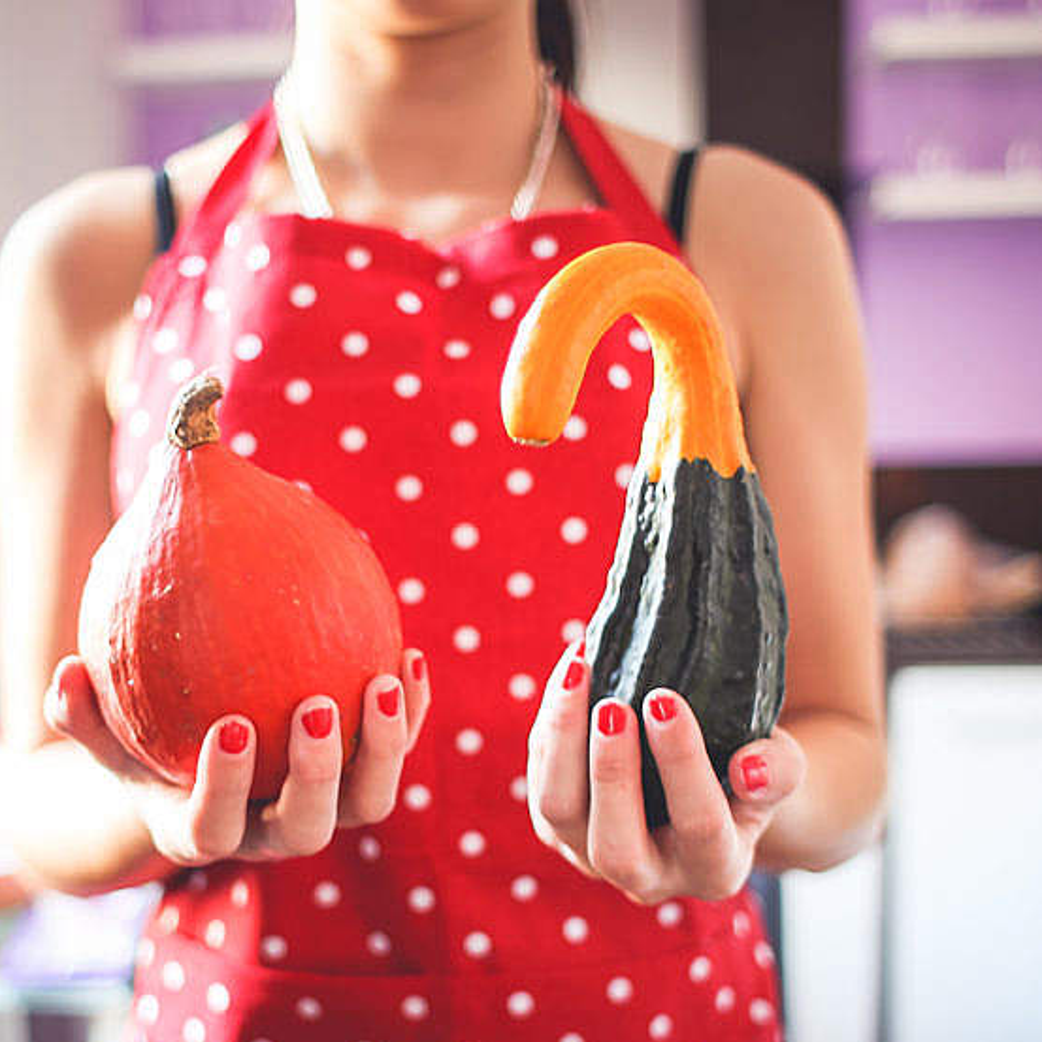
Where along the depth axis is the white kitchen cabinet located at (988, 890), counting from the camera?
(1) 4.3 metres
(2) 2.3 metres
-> (2)
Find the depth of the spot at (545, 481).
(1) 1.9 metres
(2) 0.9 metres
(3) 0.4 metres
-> (2)
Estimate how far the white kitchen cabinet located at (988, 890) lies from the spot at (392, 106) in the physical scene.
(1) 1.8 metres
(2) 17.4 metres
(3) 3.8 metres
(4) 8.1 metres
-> (1)
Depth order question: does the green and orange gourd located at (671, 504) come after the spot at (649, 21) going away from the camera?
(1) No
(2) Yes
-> (1)
